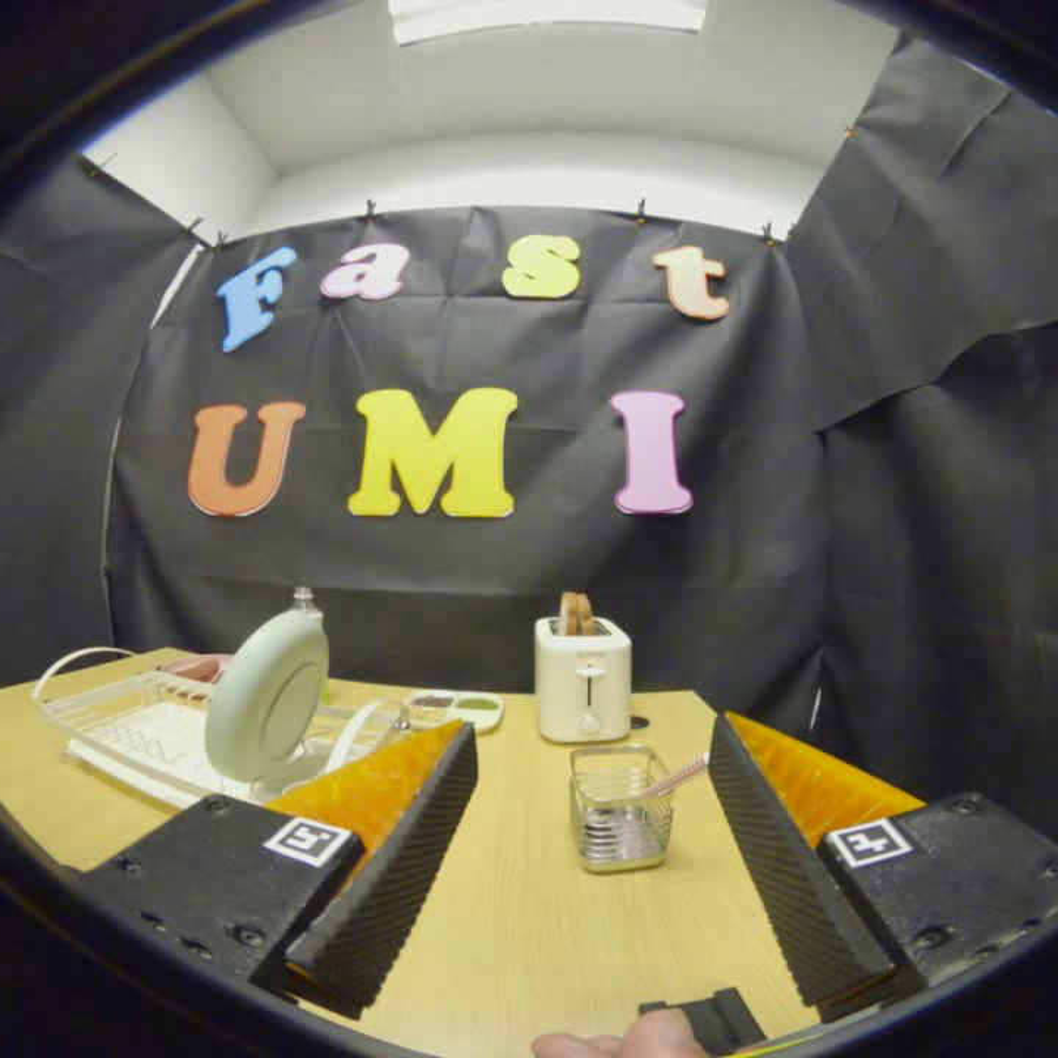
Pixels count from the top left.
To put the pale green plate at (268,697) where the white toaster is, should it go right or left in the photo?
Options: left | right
right
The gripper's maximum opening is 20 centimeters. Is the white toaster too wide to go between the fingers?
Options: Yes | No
No
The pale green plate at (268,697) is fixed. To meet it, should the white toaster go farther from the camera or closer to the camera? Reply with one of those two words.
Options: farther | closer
closer
